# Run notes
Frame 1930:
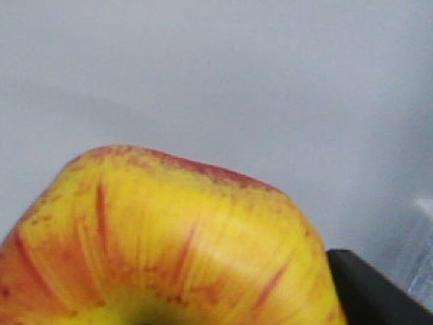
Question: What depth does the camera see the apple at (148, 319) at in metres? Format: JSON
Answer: {"answer_m": 0.096}

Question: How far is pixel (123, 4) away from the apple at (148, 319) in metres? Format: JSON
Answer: {"answer_m": 0.105}

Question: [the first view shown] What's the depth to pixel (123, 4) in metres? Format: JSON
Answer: {"answer_m": 0.172}

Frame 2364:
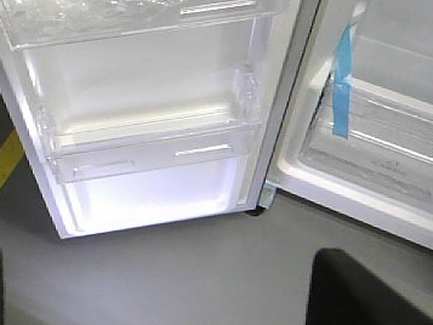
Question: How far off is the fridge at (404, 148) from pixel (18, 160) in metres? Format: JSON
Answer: {"answer_m": 0.809}

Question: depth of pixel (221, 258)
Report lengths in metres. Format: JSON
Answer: {"answer_m": 1.199}

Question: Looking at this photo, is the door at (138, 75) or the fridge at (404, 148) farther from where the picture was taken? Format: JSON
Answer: {"answer": "fridge"}

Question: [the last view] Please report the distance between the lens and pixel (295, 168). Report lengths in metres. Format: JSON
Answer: {"answer_m": 1.226}

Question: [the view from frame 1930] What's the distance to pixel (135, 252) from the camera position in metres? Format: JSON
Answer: {"answer_m": 0.092}

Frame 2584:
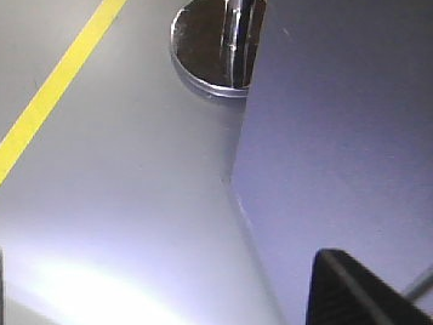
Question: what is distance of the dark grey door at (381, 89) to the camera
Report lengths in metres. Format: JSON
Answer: {"answer_m": 0.543}

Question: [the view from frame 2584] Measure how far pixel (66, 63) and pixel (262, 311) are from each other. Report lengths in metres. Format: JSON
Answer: {"answer_m": 0.733}

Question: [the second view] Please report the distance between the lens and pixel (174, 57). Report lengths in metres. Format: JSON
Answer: {"answer_m": 0.740}

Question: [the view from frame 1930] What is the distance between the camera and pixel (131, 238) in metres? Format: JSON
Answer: {"answer_m": 0.093}

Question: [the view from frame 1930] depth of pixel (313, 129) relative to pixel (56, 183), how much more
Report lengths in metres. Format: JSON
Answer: {"answer_m": 0.094}

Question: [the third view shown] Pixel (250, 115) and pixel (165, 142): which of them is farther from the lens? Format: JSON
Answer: {"answer": "pixel (165, 142)"}

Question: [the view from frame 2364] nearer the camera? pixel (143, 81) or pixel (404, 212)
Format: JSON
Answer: {"answer": "pixel (143, 81)"}

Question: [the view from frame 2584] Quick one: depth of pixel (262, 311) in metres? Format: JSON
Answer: {"answer_m": 1.047}

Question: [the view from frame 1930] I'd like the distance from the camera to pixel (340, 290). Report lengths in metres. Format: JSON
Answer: {"answer_m": 0.110}

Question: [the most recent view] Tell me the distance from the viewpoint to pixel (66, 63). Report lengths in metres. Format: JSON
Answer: {"answer_m": 1.390}

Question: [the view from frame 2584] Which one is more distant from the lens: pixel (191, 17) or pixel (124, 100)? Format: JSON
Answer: {"answer": "pixel (191, 17)"}

